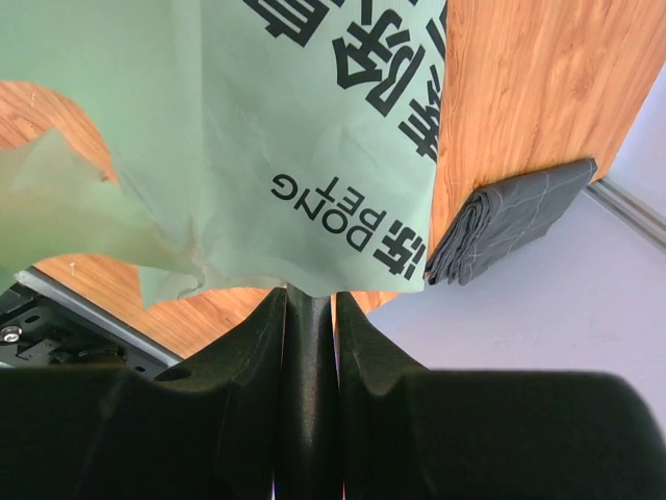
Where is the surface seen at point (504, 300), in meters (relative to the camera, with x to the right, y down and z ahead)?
(0.285, 0.087, 0.661)

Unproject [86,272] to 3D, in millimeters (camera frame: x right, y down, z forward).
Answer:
(-199, 20, 329)

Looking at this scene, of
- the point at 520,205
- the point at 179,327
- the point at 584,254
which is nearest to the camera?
the point at 179,327

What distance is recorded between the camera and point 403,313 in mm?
677

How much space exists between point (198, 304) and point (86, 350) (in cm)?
10.9

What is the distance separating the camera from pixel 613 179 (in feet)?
2.290

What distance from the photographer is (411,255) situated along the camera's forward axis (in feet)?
0.423

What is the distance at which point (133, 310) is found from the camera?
15.27 inches

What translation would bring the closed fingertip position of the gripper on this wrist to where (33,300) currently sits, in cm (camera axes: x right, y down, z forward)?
(-23.4, 2.3, 17.5)

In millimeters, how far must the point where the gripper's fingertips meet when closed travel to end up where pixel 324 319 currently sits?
39

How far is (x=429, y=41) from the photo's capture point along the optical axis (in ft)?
0.383

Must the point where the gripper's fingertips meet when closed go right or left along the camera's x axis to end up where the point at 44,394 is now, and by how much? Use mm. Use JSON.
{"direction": "left", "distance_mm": 17}

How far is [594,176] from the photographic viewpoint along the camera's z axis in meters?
0.663

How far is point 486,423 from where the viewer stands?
32 mm

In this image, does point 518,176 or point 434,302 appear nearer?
point 518,176

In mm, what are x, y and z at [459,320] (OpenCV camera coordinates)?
(210, 118, 655)

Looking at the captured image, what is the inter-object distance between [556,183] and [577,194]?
0.087 meters

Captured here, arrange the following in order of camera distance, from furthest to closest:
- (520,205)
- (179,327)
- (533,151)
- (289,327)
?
(520,205) → (533,151) → (179,327) → (289,327)

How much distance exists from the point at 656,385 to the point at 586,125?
0.371 metres

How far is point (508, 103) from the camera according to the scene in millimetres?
425

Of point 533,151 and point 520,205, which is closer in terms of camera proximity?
point 533,151

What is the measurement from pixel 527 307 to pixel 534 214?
0.156 meters

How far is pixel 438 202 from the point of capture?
50.1cm

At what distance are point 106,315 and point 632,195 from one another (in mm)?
801

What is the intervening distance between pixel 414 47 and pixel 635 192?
2.440ft

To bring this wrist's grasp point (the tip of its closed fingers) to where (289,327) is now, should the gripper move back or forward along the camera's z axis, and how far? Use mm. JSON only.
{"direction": "back", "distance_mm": 43}

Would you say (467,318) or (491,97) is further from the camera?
(467,318)
